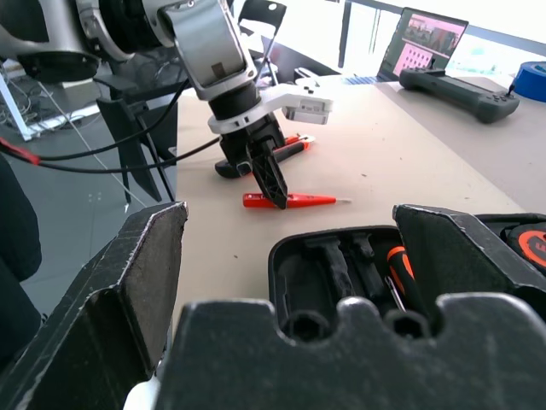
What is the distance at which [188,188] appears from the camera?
16.25 inches

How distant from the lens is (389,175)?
433 millimetres

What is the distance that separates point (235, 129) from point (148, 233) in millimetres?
255

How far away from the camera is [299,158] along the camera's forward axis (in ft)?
1.53

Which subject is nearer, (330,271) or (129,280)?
(129,280)

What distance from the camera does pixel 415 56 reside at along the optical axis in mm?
1047

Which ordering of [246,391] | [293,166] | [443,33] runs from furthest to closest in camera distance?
[443,33]
[293,166]
[246,391]

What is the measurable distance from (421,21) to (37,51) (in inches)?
41.63

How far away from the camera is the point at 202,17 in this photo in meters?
0.27

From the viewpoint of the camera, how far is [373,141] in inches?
19.95

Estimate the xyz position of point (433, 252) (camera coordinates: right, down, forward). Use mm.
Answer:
(39, 12, 81)

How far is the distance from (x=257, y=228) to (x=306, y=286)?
0.09 m

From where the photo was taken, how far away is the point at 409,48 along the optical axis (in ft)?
3.51

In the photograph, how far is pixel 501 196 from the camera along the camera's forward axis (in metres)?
0.40

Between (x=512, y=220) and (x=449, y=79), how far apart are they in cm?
42.0

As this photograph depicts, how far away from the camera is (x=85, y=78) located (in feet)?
1.06

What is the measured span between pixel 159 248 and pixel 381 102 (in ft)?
2.08

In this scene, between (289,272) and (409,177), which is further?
(409,177)

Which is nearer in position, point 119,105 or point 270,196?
point 270,196

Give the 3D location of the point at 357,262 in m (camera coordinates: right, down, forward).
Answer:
(0.077, 0.052, 0.294)

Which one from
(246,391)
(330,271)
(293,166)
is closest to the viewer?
(246,391)

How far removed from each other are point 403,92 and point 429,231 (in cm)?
67.3

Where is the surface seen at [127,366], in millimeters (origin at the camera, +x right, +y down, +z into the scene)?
(-27, 31, 64)
